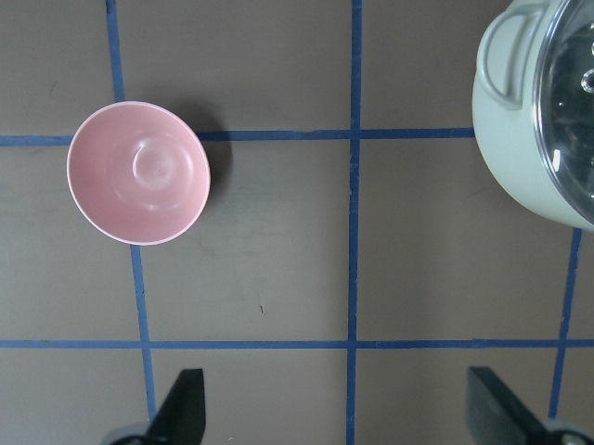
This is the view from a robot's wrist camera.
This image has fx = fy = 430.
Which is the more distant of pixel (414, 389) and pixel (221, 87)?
Pixel (414, 389)
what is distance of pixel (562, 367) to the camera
493 millimeters
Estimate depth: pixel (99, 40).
427 millimeters
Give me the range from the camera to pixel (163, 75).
433 millimeters
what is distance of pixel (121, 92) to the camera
438 millimeters
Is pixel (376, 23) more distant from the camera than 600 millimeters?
No
